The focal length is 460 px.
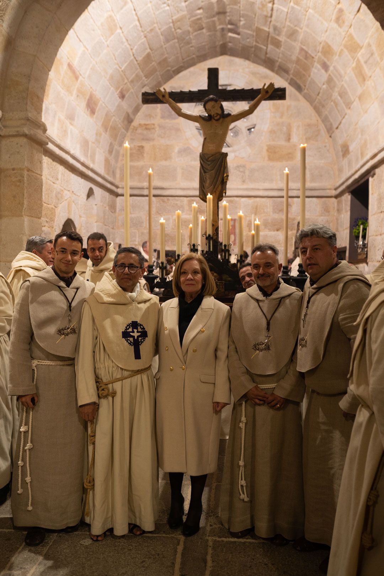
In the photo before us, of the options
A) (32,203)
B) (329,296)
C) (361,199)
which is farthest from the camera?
(361,199)

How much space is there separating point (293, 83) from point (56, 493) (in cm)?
950

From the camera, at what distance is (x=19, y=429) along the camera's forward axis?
2.80 metres

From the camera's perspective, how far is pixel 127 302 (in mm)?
2863

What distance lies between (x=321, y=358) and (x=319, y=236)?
0.67m

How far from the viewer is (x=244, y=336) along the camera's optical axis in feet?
9.26

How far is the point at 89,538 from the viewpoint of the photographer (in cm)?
271

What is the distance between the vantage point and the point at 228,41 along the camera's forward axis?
9641 millimetres

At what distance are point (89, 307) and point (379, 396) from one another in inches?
67.6

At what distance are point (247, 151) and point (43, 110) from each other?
502cm

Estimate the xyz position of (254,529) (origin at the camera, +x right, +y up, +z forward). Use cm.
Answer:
(38, -149, 284)

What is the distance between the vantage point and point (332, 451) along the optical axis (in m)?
2.51

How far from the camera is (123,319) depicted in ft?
9.34

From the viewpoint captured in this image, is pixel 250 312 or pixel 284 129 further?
pixel 284 129

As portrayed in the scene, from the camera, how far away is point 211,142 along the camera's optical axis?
4383 mm

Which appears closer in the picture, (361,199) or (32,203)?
(32,203)

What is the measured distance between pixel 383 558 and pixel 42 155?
481 centimetres

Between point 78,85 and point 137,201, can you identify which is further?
point 137,201

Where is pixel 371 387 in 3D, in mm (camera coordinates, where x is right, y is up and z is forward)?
(724, -403, 1865)

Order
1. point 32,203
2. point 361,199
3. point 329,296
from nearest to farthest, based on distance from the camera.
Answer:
point 329,296, point 32,203, point 361,199

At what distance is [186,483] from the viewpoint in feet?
11.5

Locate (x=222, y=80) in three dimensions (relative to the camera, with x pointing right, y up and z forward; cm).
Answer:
(66, 458, 1021)

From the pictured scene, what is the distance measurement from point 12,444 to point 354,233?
7239mm
